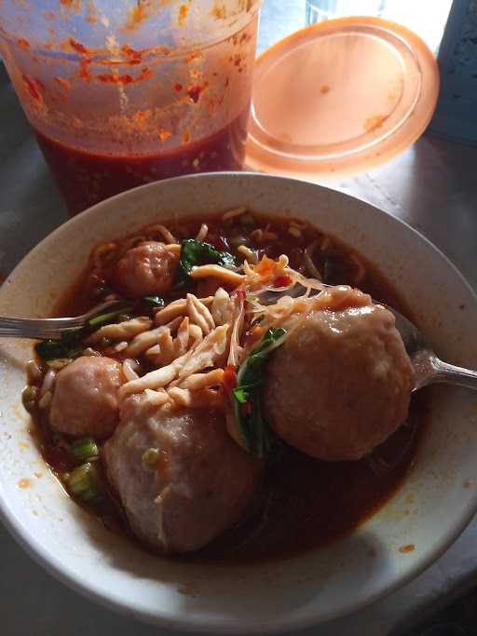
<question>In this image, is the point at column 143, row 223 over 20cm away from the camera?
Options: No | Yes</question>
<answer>Yes</answer>
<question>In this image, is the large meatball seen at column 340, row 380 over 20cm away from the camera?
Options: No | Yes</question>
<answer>Yes</answer>
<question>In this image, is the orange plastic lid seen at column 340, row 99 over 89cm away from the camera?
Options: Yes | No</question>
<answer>No</answer>
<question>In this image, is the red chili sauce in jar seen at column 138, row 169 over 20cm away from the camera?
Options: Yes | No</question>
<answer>Yes</answer>
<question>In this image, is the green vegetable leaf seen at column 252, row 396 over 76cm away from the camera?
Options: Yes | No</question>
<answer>No</answer>
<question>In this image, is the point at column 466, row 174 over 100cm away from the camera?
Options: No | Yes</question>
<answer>No</answer>
